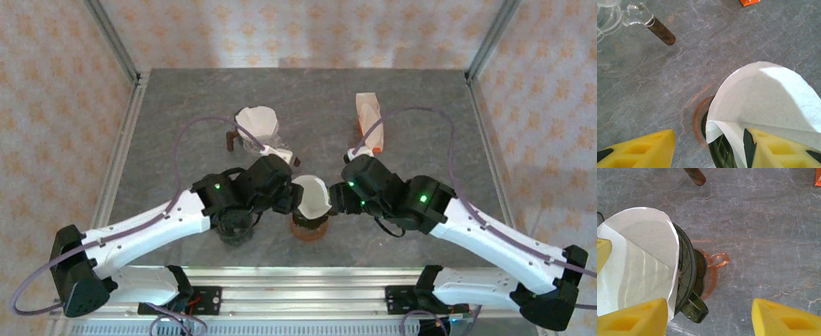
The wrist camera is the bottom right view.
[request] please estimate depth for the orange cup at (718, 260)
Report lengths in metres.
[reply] 0.311 metres.
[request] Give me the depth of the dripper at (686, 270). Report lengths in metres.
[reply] 0.152 metres.
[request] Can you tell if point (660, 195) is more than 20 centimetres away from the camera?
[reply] Yes.
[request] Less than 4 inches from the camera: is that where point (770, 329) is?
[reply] Yes.
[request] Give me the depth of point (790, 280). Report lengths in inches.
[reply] 11.2 inches.
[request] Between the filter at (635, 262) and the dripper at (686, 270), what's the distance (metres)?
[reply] 0.062 metres.
